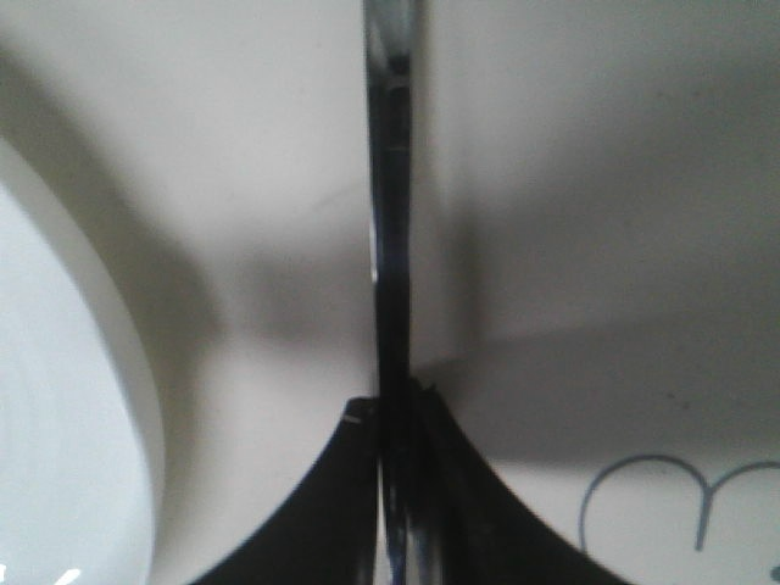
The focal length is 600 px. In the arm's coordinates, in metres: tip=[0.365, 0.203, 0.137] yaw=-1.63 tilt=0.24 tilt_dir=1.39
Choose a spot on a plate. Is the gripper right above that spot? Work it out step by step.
Plate: at (79, 414)
Spot straight below the gripper: (410, 418)
Error right in the picture ≈ -0.081 m
Error up in the picture ≈ -0.008 m
Picture right, in the arm's axes = (cos(yaw), sin(yaw)) = (cos(-1.63), sin(-1.63)) = (-0.059, -0.998)
Picture up, in the arm's axes = (-sin(yaw), cos(yaw)) = (0.998, -0.059)
Move = error right * picture right + error up * picture up = -0.081 * (-0.059, -0.998) + (-0.008) * (0.998, -0.059) = (-0.003, 0.081) m
New position = tip + move = (0.365, 0.203) + (-0.003, 0.081) = (0.362, 0.284) m
Distance to move = sqrt((-0.003)^2 + 0.081^2) = 0.081 m
Lined up (within 0.02 m)? 0.081 >= 0.02, so no
